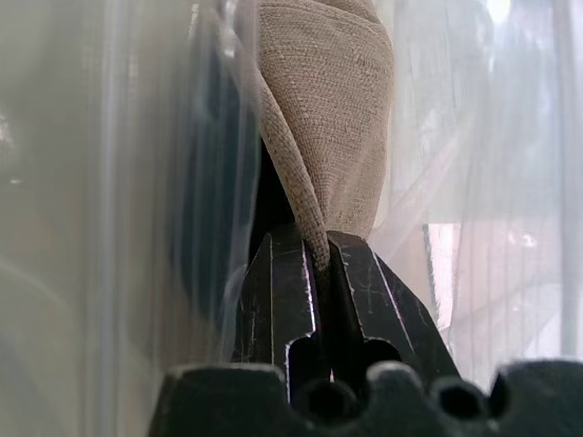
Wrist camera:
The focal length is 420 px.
the spot at 326,105 depth	10.3 centimeters
the cap at 332,91 distance from the spot at 304,68	1.0 centimeters
camera range to the spot at 365,119	11.7 centimeters
the spot at 386,286 vs the cap at 332,91 closest	the spot at 386,286
nearest to cam (the spot at 323,276|the spot at 304,68)	the spot at 323,276
the spot at 296,242 distance from lens	8.0 centimeters
camera range to the spot at 259,261	7.7 centimeters
distance from the spot at 386,286 to the spot at 296,242	1.9 centimeters
